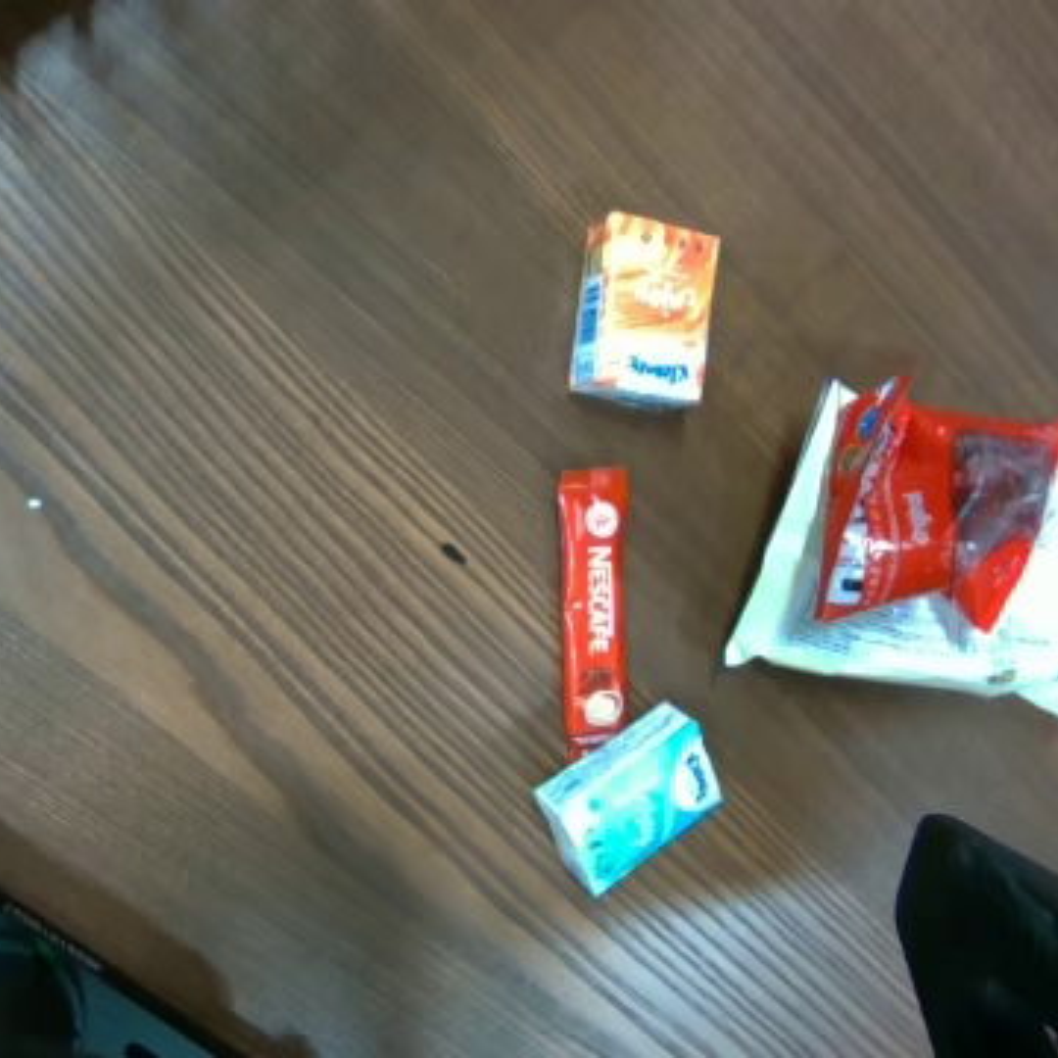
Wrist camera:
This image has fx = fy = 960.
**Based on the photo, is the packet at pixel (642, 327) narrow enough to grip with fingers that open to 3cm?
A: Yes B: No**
B: No

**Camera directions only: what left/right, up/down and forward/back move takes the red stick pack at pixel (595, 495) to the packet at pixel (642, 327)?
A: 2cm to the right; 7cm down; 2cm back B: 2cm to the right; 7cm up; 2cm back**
B: 2cm to the right; 7cm up; 2cm back

